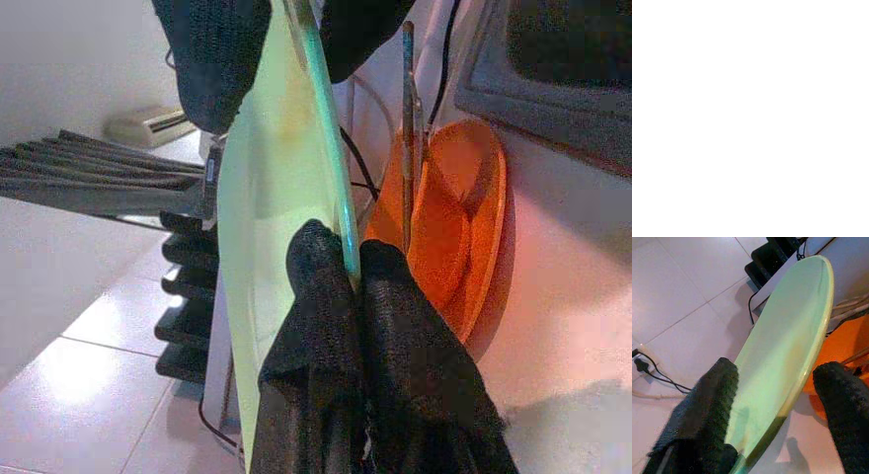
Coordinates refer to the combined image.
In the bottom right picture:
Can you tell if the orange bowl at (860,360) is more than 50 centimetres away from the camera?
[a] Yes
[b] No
b
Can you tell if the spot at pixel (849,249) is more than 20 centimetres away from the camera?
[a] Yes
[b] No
a
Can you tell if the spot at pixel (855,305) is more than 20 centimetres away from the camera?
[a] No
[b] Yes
b
